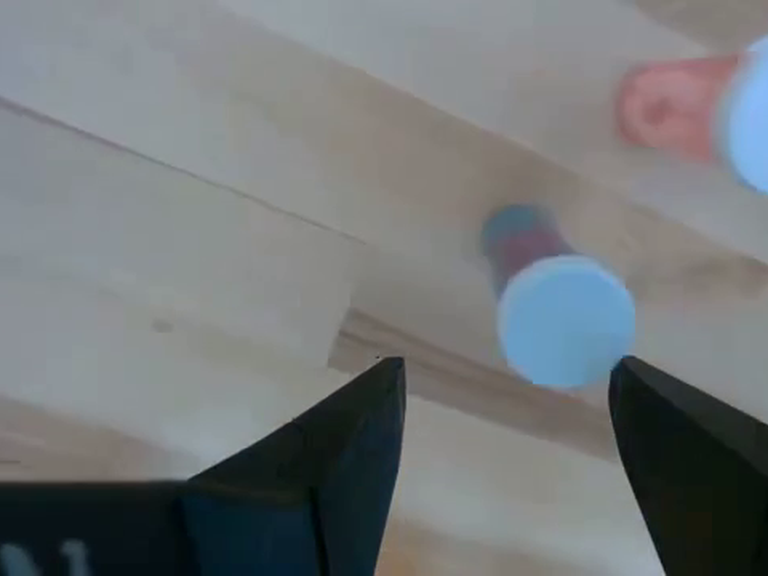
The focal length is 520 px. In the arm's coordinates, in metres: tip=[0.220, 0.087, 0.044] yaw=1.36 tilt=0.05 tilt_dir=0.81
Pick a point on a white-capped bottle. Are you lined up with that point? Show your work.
White-capped bottle: at (560, 312)
Spot straight below the gripper: (513, 376)
Offset right in the image: about 0.008 m
Offset up in the image: about 0.016 m
Image right, in the arm's axes = (cos(yaw), sin(yaw)) = (cos(1.36), sin(1.36)) = (0.209, 0.978)
Image up, in the arm's axes = (-sin(yaw), cos(yaw)) = (-0.978, 0.209)
Move = offset right * image right + offset up * image up = 0.008 * (0.209, 0.978) + 0.016 * (-0.978, 0.209) = (-0.014, 0.011) m
New position = tip + move = (0.220, 0.087) + (-0.014, 0.011) = (0.206, 0.098) m
Length of the move = sqrt((-0.014)^2 + 0.011^2) = 0.018 m
Lined up (within 0.02 m)? 0.018 < 0.02, so yes
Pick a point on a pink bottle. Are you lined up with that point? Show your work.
Pink bottle: at (760, 104)
Spot straight below the gripper: (513, 376)
Offset right in the image: about 0.041 m
Offset up in the image: about 0.054 m
Image right, in the arm's axes = (cos(yaw), sin(yaw)) = (cos(1.36), sin(1.36)) = (0.209, 0.978)
Image up, in the arm's axes = (-sin(yaw), cos(yaw)) = (-0.978, 0.209)
Move = offset right * image right + offset up * image up = 0.041 * (0.209, 0.978) + 0.054 * (-0.978, 0.209) = (-0.044, 0.051) m
New position = tip + move = (0.220, 0.087) + (-0.044, 0.051) = (0.176, 0.138) m
Length of the move = sqrt((-0.044)^2 + 0.051^2) = 0.067 m
Lined up (within 0.02 m)? 0.067 >= 0.02, so no
